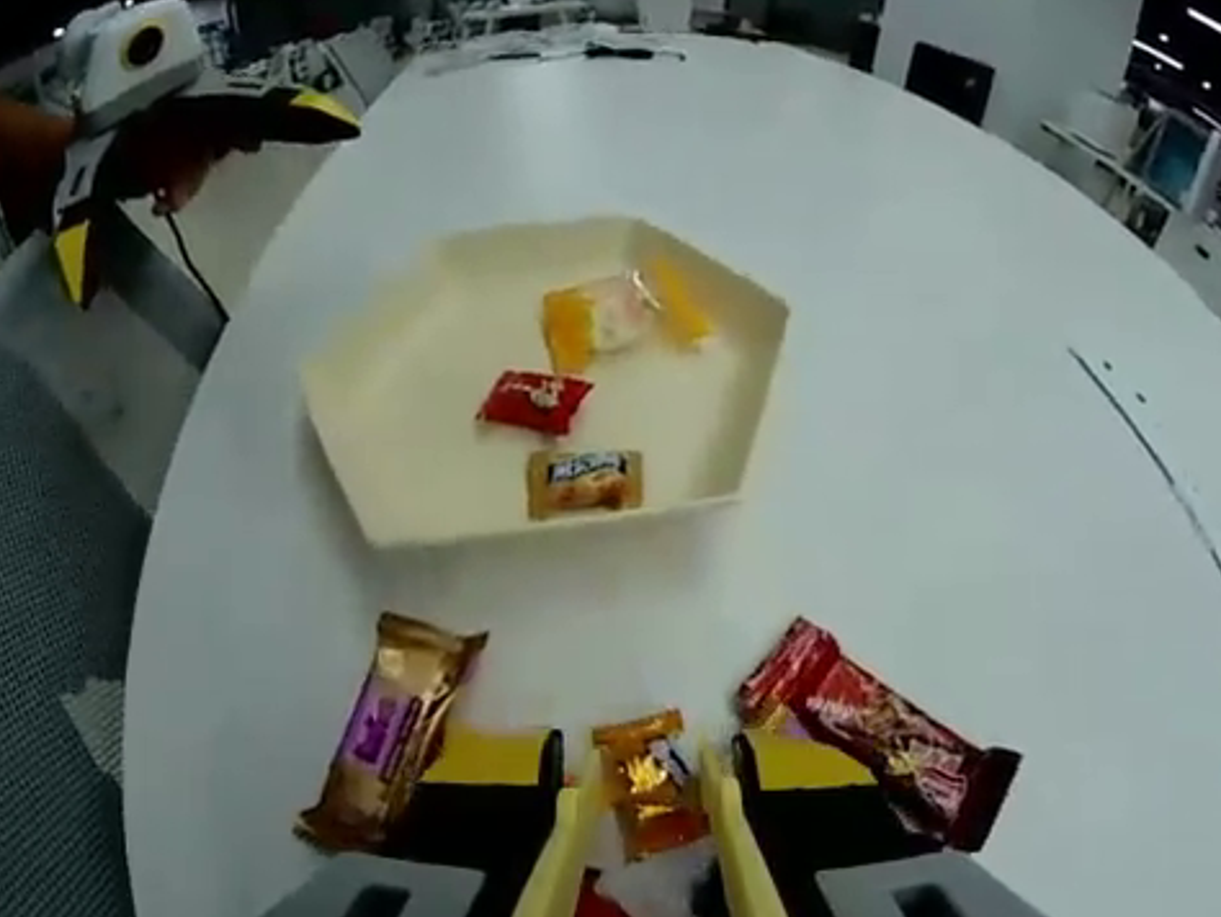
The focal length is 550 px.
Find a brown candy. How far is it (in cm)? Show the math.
Position in the image: (583, 482)
Endpoints: (528, 488), (642, 472)
Apparent span = sqrt((642 - 528)^2 + (488 - 472)^2) = 115 px
Physical span: about 4.2 cm
Depth = focal length * physical span / apparent span = 550 * 4.2 / 115 = 20.1 cm
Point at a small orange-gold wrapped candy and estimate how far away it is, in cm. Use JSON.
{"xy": [650, 786], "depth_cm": 13.7}
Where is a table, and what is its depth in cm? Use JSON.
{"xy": [972, 328], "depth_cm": 29.7}
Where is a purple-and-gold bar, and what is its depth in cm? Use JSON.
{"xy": [387, 696], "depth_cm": 13.9}
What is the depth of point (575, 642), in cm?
17.2
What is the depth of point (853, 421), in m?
0.237
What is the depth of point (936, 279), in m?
0.330
